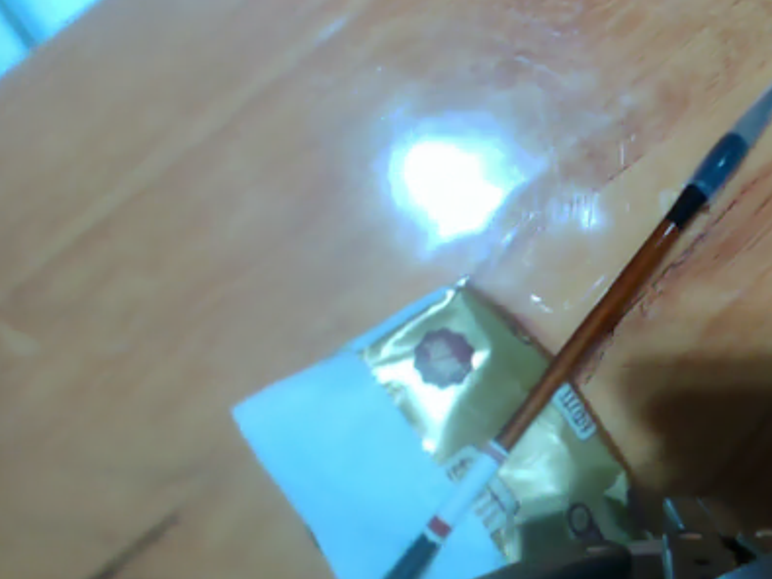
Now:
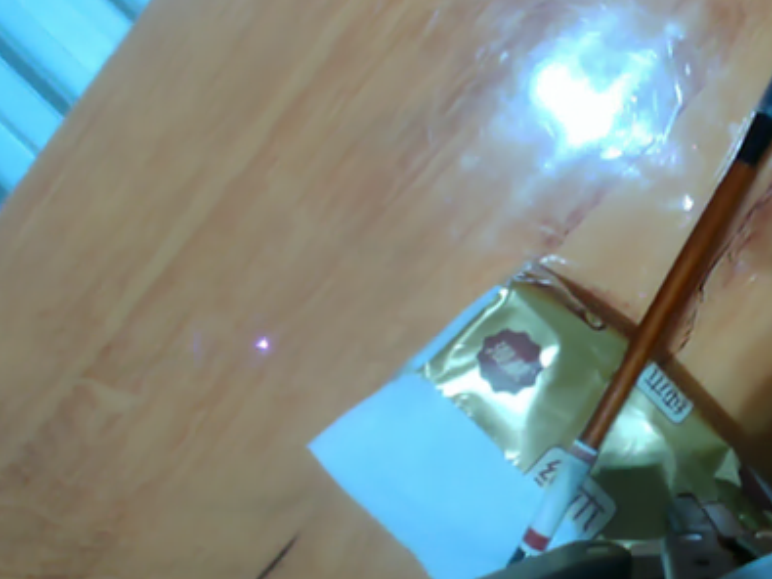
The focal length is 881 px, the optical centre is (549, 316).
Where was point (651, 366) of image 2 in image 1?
[566, 387]
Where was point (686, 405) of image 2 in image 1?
[591, 426]
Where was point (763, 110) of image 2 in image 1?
[694, 183]
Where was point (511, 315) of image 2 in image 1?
[452, 316]
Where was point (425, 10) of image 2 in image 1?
[410, 35]
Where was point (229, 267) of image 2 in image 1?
[168, 230]
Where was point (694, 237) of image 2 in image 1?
[620, 282]
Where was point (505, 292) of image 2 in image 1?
[451, 293]
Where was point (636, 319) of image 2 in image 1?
[554, 346]
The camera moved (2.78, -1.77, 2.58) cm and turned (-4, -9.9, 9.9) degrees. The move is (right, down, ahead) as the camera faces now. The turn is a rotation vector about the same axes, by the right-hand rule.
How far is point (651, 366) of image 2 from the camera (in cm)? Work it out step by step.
In image 1: (566, 387)
Lens distortion: small
Corrected for the turn = (566, 387) rotated by (4, 9.9, -9.9) degrees = (726, 309)
Disparity in x = 726 - 651 = 75 px
Pixels from centre = 726 - 549 = 177 px
Depth = (focal length * move right - pixels from centre * move ahead) / disparity = (881 * 2.78 - 177 * 2.58) / 75 = (2449.18 - 456.66) / 75 = 1992.52 / 75 = 26.6 cm
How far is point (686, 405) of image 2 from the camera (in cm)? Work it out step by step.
In image 1: (591, 426)
Lens distortion: small
Corrected for the turn = (591, 426) rotated by (4, 9.9, -9.9) degrees = (758, 344)
Disparity in x = 758 - 686 = 72 px
Pixels from centre = 758 - 549 = 209 px
Depth = (focal length * move right - pixels from centre * move ahead) / disparity = (881 * 2.78 - 209 * 2.58) / 72 = (2449.18 - 539.22) / 72 = 1909.96 / 72 = 26.5 cm
